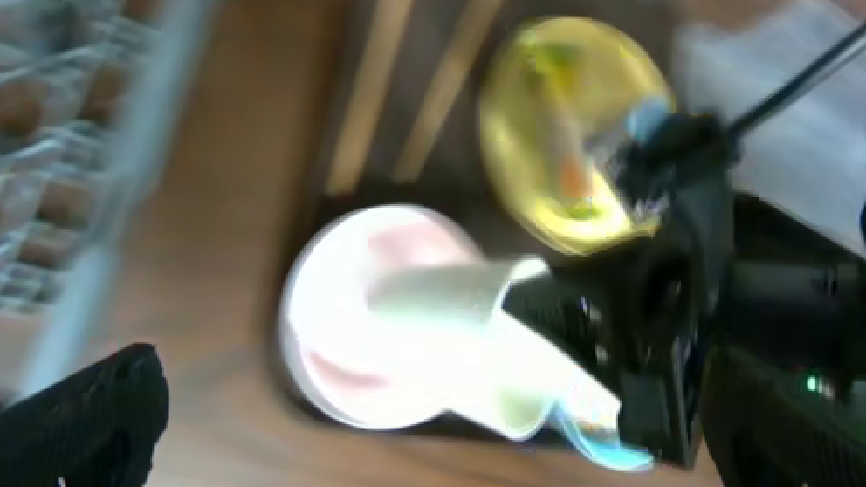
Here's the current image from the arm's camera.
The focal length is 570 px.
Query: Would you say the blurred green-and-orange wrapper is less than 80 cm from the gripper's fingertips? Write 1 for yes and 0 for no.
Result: 1
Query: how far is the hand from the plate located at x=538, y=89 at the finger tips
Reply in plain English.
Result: Close to 35.7 cm.
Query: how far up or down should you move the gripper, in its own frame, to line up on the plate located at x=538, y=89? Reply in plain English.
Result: It's 5.6 cm down in the gripper's frame.
